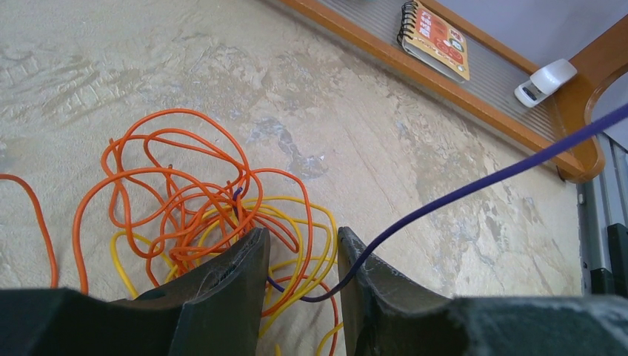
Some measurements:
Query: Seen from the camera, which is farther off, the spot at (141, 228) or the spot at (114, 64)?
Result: The spot at (114, 64).
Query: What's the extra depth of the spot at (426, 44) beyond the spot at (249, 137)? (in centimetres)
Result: Approx. 10.8 cm.
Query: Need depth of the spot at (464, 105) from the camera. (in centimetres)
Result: Approx. 30.9 cm.
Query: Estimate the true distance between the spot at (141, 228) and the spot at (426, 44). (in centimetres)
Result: Approx. 30.1 cm.
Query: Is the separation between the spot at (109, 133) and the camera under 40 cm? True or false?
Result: True.
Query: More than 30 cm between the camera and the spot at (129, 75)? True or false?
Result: False.
